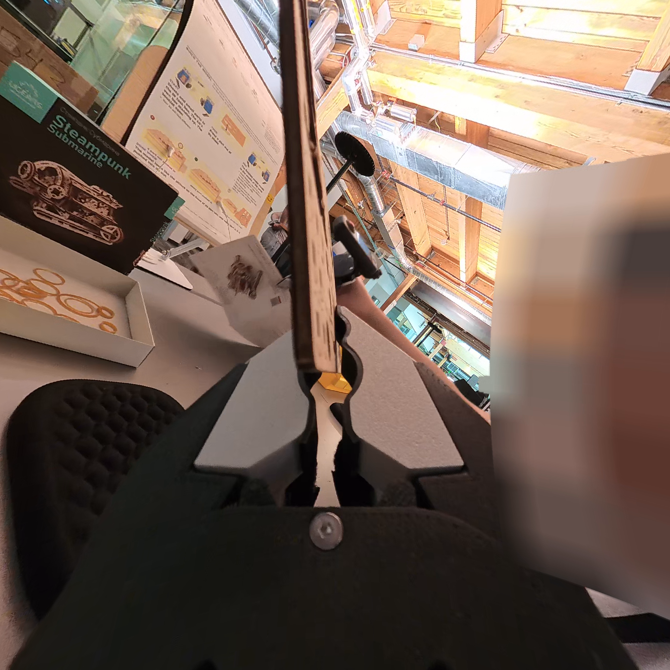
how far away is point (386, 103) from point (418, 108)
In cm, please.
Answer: about 60.5 cm
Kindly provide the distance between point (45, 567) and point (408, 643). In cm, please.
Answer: about 19.5 cm
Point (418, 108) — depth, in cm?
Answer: about 337.9 cm
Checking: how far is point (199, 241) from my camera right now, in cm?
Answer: about 64.7 cm
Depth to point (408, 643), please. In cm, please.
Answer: about 3.9 cm
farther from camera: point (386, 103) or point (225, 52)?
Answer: point (386, 103)
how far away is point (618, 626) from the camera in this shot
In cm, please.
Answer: about 21.1 cm
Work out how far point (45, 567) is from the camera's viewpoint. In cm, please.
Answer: about 13.8 cm
